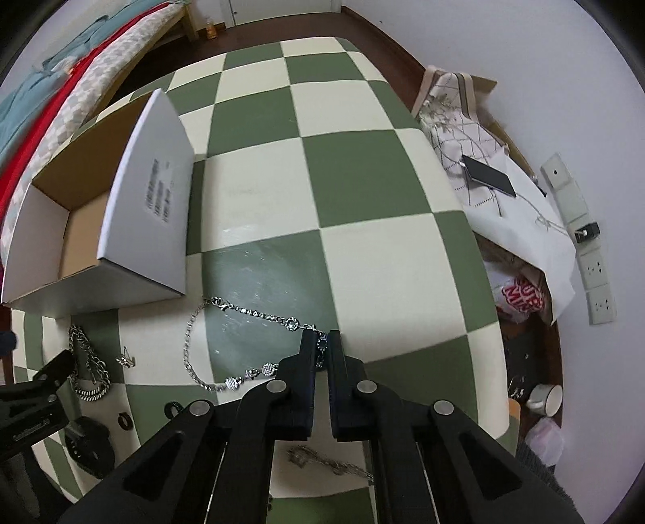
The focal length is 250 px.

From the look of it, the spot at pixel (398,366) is 12.6 cm from the camera.
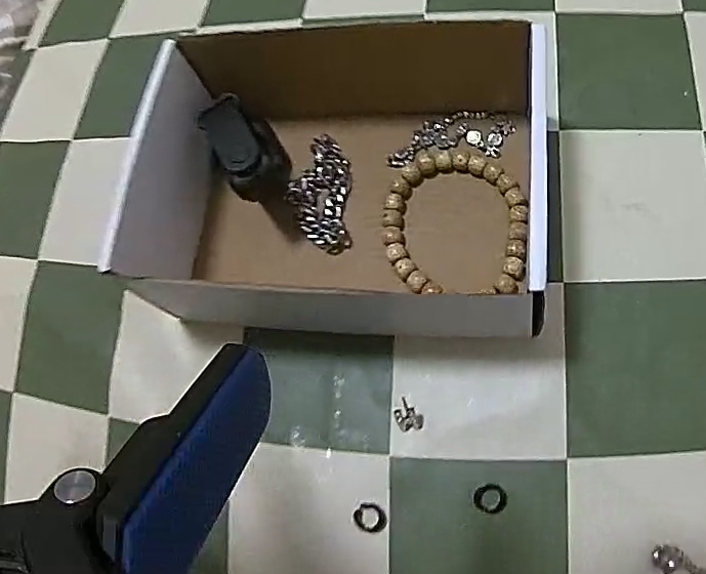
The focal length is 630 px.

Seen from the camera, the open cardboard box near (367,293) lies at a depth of 22.6 cm.
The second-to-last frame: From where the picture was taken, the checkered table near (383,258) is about 14.2 cm away.
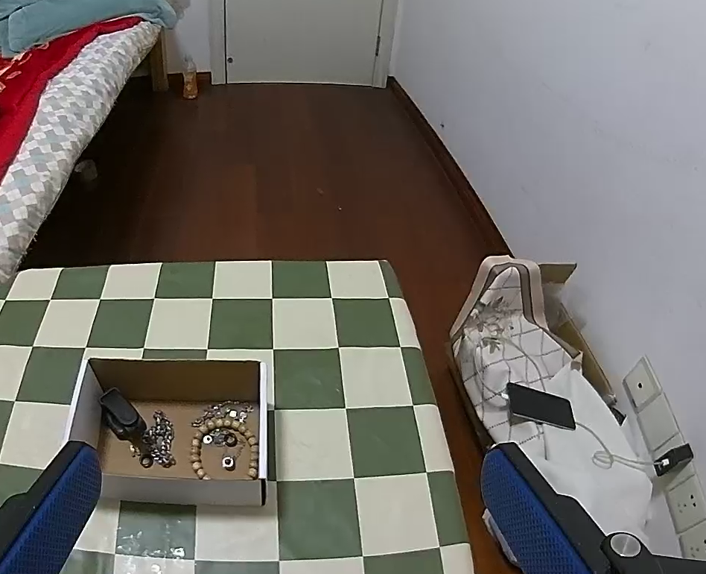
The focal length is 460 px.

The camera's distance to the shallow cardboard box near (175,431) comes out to 42.7 cm.
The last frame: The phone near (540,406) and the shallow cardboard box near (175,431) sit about 66.7 cm from each other.
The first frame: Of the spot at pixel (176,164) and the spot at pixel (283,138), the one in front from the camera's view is the spot at pixel (176,164).
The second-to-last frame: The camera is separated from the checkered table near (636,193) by 28.0 cm.
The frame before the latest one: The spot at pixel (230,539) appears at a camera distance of 28.3 cm.
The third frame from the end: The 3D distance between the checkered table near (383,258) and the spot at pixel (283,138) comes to 11.7 cm.
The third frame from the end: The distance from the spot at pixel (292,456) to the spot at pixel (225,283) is 10.8 cm.
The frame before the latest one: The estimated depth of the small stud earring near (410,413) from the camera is 27.6 cm.
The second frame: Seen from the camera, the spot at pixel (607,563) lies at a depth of 23.8 cm.
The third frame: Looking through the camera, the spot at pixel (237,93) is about 215.3 cm away.
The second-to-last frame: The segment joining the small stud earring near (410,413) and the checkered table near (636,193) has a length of 15.0 cm.
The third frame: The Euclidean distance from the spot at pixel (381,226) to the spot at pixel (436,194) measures 33.7 cm.
